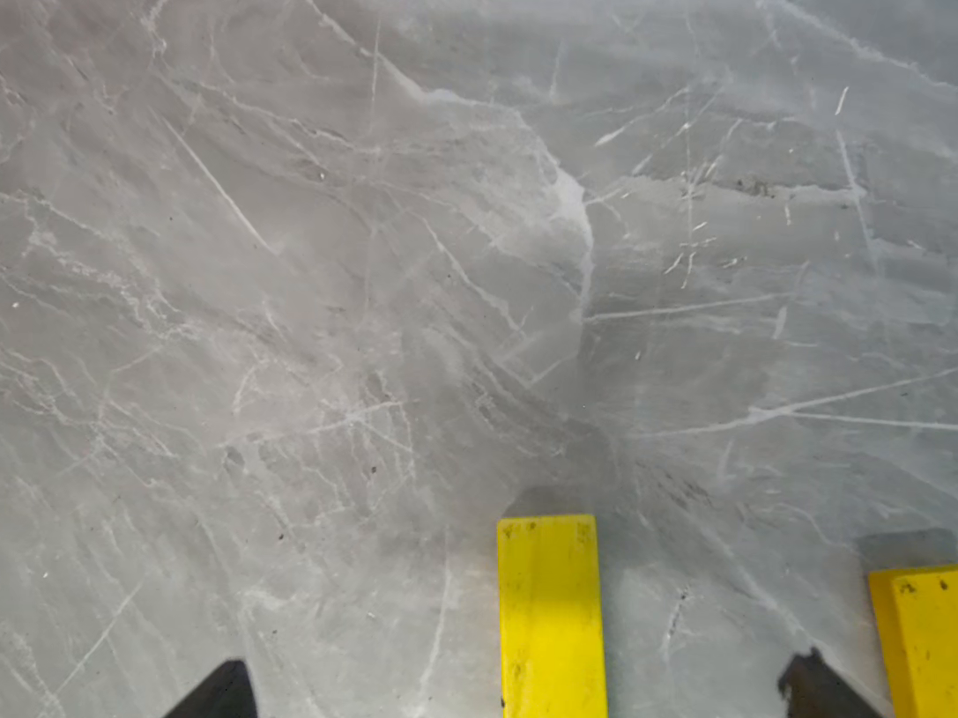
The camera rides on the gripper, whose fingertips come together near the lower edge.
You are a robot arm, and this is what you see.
> Could you tell me how far to the left or right the flat yellow block near <554, 699> is from the fingers, in millimetres? Format: JSON Positive means right.
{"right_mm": 8}
> How far is the flat yellow block near <554, 699> displaced vertically from the end effector's aim, in the end effector frame, in millimetres? Format: JSON Positive means down.
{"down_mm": 66}
> Is the flat yellow block near <554, 699> still farther away than 19 millimetres along the line the tool tip is pointing? Format: JSON
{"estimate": true}
